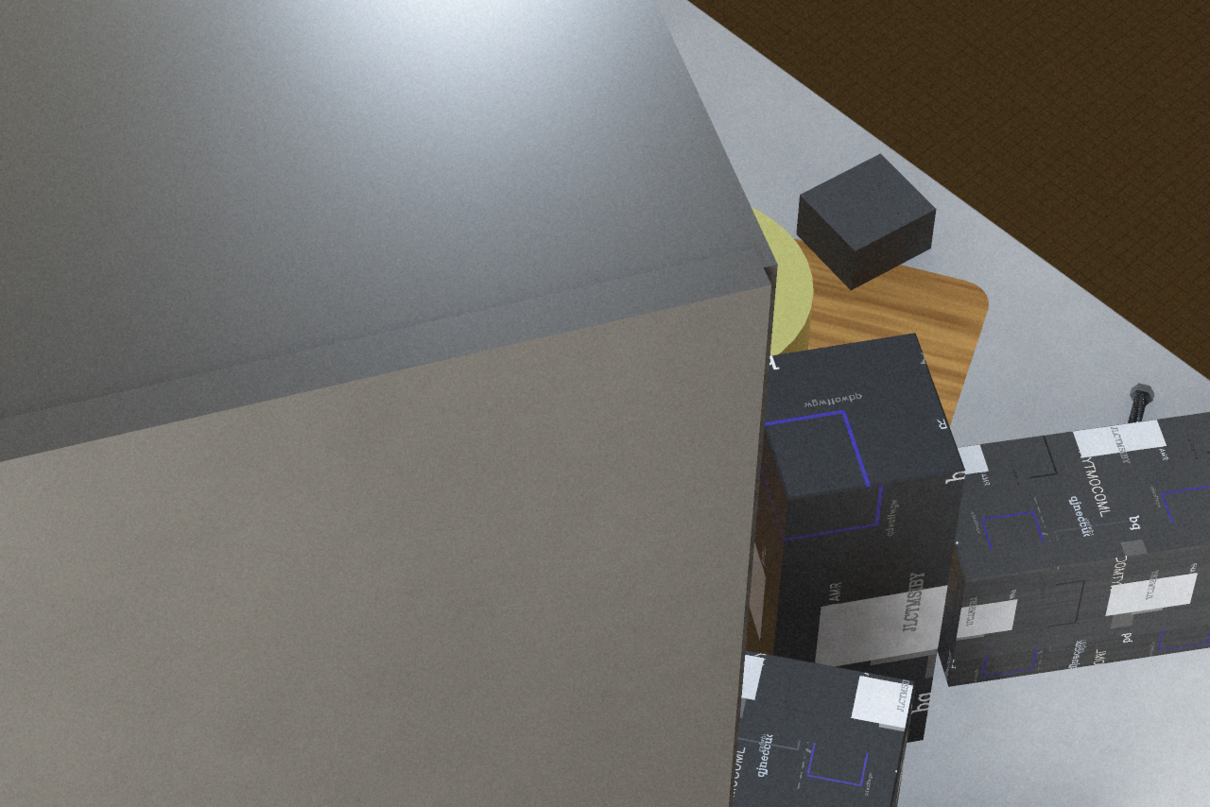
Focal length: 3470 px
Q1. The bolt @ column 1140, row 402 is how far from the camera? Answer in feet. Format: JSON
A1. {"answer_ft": 5.2}

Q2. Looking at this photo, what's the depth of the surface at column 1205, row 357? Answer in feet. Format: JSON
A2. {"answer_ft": 8.2}

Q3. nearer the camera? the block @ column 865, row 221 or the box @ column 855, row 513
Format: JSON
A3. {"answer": "box"}

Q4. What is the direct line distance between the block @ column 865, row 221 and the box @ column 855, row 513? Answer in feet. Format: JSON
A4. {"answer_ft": 1.0}

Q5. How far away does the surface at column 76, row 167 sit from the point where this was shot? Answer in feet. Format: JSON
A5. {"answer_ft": 2.6}

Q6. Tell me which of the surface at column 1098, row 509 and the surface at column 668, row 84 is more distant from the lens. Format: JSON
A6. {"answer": "surface at column 1098, row 509"}

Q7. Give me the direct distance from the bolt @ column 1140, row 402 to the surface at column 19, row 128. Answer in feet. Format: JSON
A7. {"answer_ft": 2.9}

